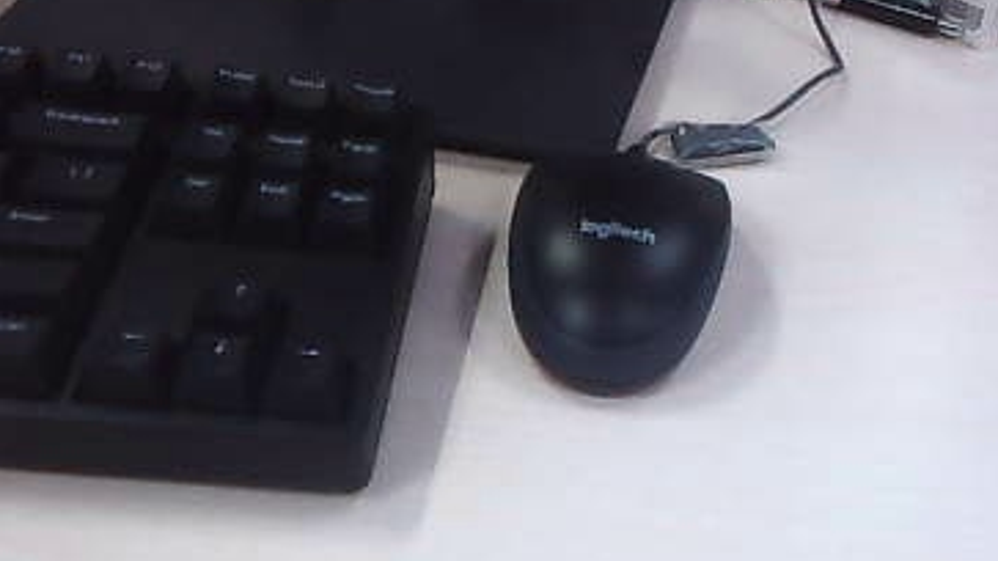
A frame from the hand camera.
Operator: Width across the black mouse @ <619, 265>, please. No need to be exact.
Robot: 6cm
